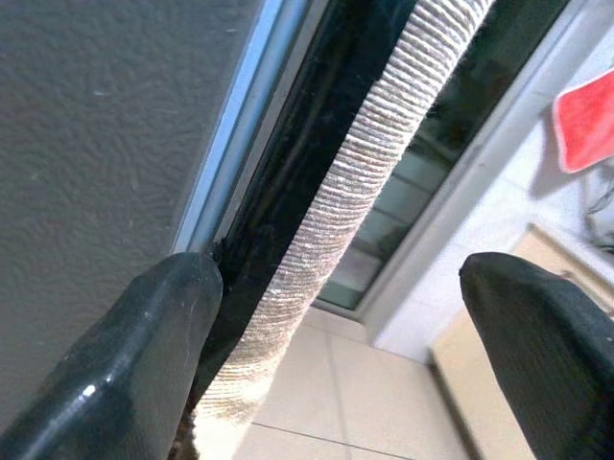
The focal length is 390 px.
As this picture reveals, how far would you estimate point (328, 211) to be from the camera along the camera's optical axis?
0.311 feet

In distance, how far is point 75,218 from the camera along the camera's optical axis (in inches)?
4.03

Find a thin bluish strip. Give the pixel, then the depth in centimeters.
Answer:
(240,134), 8.9 centimeters

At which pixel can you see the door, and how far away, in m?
(106,125), 0.088 m

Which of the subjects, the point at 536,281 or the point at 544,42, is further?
the point at 544,42

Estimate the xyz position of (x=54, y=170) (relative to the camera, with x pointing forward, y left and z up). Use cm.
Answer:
(9.4, 6.2, 1.4)

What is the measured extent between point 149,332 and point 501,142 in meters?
1.081

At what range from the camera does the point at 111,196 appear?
9.9cm

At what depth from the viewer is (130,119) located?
0.287 ft

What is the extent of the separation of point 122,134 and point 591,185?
3.840ft

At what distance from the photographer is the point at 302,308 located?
11.2cm

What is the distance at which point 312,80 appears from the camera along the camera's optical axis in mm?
76

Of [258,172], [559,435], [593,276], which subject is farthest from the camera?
[593,276]

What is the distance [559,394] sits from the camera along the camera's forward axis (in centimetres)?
6.4

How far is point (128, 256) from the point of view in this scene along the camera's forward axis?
0.350ft

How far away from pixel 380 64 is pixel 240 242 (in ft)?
0.168

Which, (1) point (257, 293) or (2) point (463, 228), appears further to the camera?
(2) point (463, 228)

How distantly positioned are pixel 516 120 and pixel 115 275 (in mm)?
1073

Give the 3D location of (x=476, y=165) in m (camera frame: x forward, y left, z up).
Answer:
(1.014, -0.431, 0.167)
